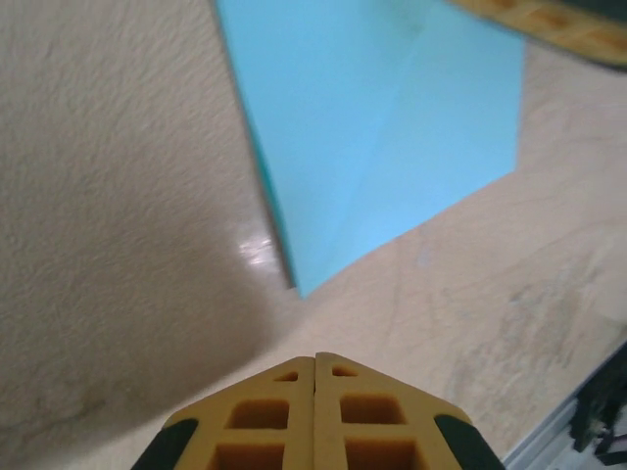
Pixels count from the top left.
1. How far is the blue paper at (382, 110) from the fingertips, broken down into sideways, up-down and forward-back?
0.7 inches to the right / 2.2 inches up / 1.3 inches forward
